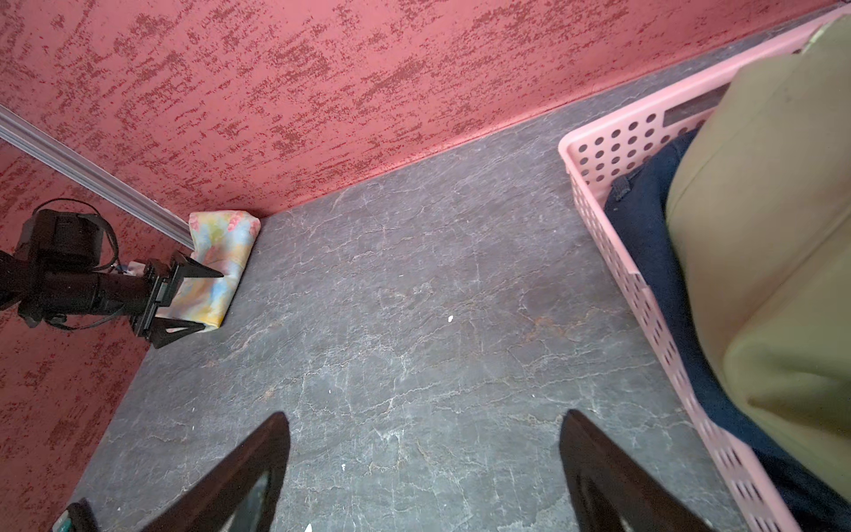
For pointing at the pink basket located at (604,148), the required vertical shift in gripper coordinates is up.
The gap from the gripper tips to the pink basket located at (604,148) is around 0.307 m.
